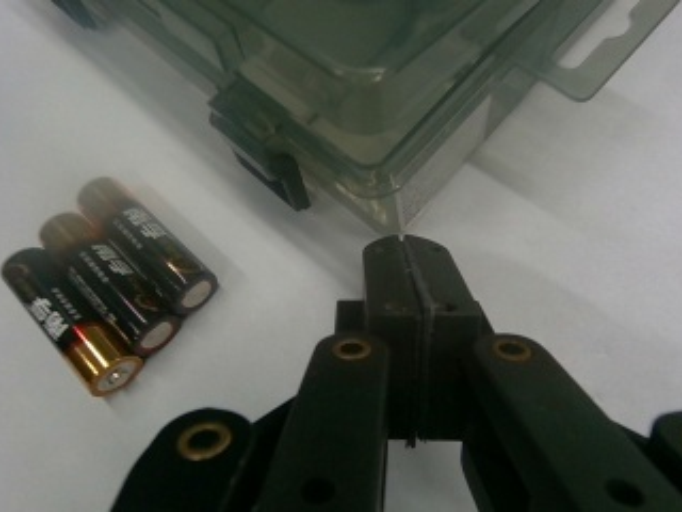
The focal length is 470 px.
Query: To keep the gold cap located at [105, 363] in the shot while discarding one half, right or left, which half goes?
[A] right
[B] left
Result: A
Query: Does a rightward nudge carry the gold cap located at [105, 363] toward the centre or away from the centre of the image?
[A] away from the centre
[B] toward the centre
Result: B
